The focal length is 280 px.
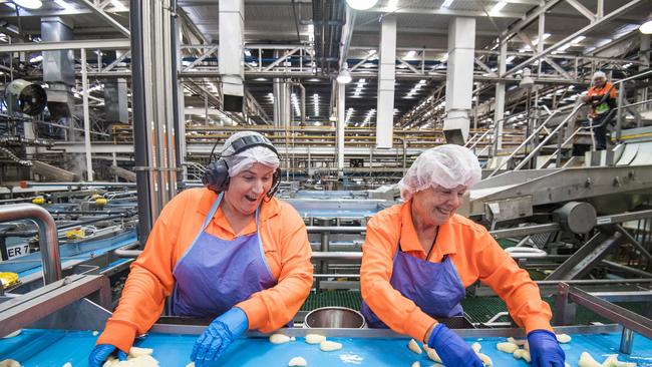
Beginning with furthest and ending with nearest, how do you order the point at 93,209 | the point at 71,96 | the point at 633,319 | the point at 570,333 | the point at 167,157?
the point at 71,96 → the point at 93,209 → the point at 167,157 → the point at 570,333 → the point at 633,319

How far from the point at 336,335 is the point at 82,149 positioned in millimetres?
9462

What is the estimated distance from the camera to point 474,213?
314 centimetres

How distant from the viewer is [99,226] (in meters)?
3.69

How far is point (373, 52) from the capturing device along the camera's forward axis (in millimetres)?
8969

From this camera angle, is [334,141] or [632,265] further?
[334,141]

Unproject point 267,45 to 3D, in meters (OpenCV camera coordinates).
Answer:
(-1.73, -4.06, 8.20)

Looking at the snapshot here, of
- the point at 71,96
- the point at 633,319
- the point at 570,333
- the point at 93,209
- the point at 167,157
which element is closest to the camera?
the point at 633,319

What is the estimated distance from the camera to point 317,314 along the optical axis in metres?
1.55

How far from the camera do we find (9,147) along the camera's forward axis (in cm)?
718

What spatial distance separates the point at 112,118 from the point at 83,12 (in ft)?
8.70

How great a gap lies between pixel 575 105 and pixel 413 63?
22.2 ft

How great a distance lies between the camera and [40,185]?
591 cm

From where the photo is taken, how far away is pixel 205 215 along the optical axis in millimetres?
1476

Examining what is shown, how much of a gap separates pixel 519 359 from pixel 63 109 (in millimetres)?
9828

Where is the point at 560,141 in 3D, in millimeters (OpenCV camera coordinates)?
(4070, -723, 4840)

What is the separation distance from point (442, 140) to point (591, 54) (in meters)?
7.19

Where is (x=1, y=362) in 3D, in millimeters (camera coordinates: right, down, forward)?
(-1144, 631, 982)

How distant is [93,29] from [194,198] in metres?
10.4

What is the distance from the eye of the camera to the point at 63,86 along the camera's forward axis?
6918 mm

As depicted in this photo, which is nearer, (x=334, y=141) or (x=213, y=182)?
(x=213, y=182)

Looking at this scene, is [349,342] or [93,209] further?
[93,209]

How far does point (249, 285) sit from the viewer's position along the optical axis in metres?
1.41
